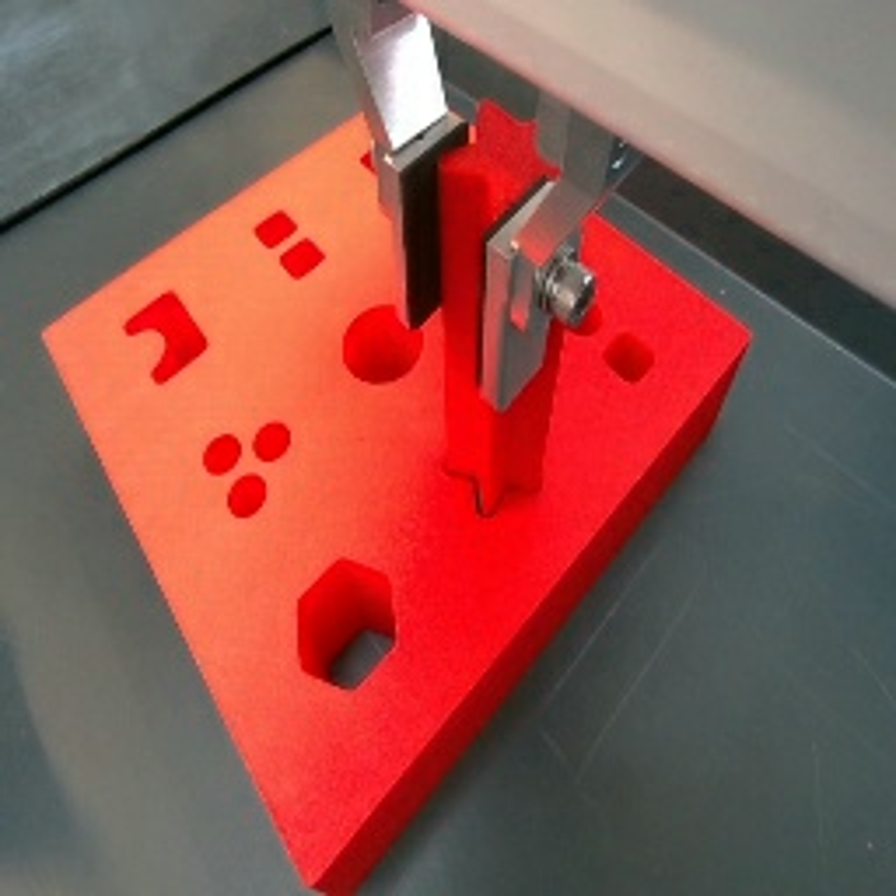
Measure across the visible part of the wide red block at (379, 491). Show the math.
True size ≈ 23.4 cm
Opposite edges: (114, 285), (553, 626)
Size in the image = √((553 − 114)² + (626 − 285)²) = 556 px
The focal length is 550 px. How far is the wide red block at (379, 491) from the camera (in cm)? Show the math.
Depth = focal length × true size ÷ size in the image = 550 × 23.4 ÷ 556 = 23.1 cm
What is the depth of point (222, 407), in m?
0.225
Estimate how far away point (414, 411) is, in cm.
21.9
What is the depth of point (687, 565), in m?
0.236
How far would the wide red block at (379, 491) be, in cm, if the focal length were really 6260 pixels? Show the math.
Depth = focal length × true size ÷ size in the image = 6260 × 23.4 ÷ 556 = 263.5 cm
